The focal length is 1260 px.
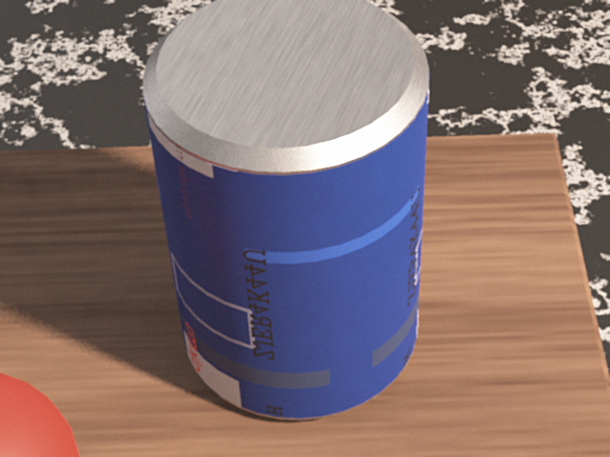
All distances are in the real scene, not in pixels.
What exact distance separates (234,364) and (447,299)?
0.083 meters

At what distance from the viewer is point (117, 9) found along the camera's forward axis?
1.565 m

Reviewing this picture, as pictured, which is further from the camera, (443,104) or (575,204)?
(443,104)

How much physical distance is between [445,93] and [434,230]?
3.349 ft

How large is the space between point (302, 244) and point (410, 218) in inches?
1.39

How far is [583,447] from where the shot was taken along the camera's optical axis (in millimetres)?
367

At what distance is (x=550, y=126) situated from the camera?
4.553 feet

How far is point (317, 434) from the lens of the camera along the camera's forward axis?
374 millimetres

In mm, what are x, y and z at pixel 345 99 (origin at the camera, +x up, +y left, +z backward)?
(32, -10, -310)

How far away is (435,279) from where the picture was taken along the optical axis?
41.4cm

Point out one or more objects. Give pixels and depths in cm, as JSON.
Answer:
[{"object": "can", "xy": [293, 197], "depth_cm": 30.5}]

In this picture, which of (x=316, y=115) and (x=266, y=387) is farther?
(x=266, y=387)

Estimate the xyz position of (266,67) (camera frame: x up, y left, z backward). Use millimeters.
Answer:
(41, 10, -320)

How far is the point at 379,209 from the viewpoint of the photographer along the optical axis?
32.0cm

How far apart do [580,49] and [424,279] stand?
3.688 feet

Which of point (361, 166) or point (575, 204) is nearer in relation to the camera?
point (361, 166)

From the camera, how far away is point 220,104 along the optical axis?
31.0cm

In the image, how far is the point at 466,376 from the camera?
38.6cm
